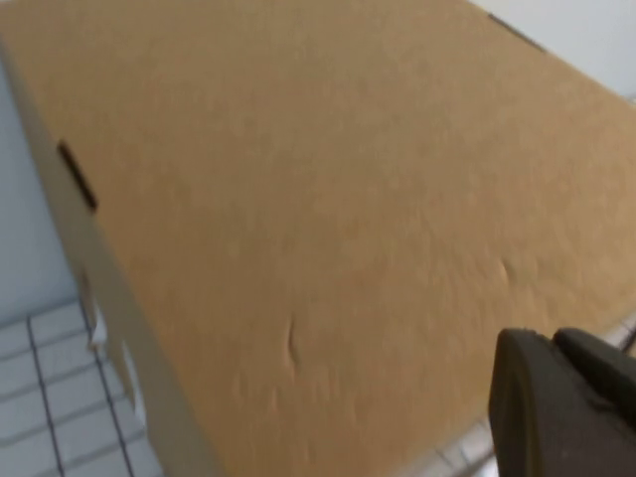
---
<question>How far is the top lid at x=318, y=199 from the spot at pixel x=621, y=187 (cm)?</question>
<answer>roughly 15.0 centimetres</answer>
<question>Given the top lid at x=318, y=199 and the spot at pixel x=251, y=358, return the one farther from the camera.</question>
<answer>the top lid at x=318, y=199</answer>
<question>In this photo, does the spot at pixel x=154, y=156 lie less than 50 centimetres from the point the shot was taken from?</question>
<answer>yes</answer>
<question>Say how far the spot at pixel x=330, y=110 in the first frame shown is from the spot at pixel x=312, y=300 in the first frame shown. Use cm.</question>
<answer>roughly 12.9 centimetres</answer>
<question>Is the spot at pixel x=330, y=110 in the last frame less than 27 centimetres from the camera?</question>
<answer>no</answer>
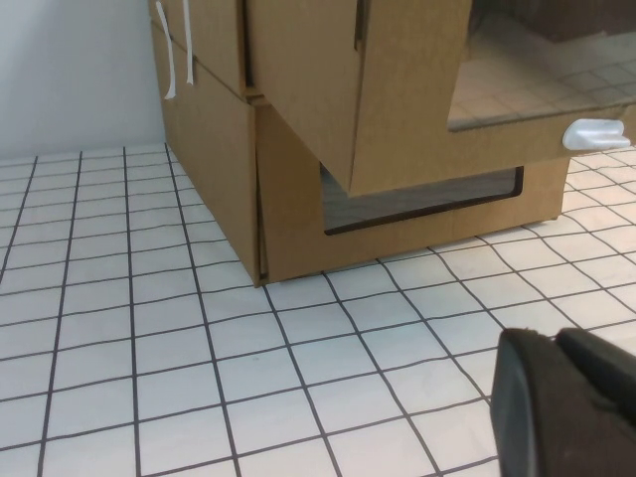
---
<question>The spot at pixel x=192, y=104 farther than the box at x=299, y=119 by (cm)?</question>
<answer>roughly 22.6 centimetres</answer>
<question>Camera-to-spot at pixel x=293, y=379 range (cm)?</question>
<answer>roughly 36.3 centimetres</answer>
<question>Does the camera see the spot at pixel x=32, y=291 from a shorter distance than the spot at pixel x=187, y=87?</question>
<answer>yes</answer>
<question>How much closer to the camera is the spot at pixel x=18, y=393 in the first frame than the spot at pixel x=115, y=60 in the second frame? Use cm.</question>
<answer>15.1 centimetres</answer>
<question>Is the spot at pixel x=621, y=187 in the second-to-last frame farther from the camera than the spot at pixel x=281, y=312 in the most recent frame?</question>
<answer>no</answer>
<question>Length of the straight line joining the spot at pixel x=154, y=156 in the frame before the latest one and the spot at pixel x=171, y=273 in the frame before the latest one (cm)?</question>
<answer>roughly 7.6 centimetres</answer>
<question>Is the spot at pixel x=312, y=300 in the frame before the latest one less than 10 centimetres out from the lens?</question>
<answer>no</answer>
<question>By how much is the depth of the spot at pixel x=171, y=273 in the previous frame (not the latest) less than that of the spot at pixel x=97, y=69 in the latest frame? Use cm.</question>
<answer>42.3 centimetres</answer>
